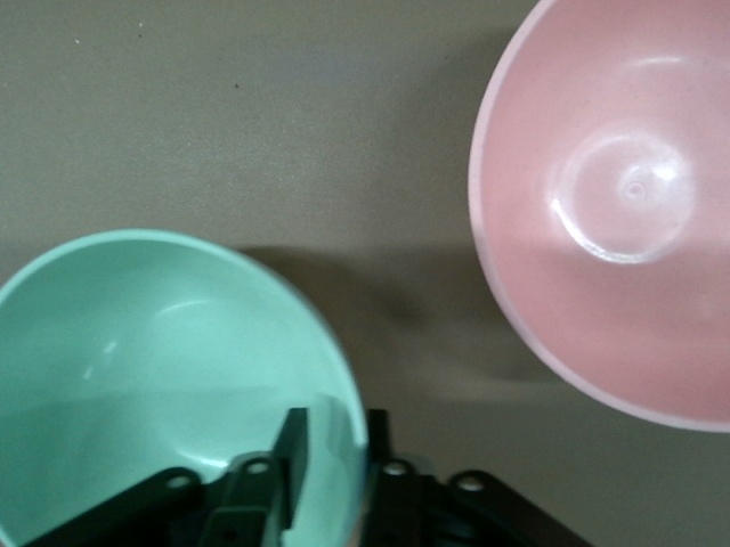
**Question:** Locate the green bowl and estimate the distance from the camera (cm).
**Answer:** x=148, y=364, 17.4 centimeters

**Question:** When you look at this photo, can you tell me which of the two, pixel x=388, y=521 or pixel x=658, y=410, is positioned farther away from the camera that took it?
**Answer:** Pixel x=658, y=410 is further away.

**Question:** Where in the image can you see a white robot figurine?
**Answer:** This photo doesn't show any white robot figurine.

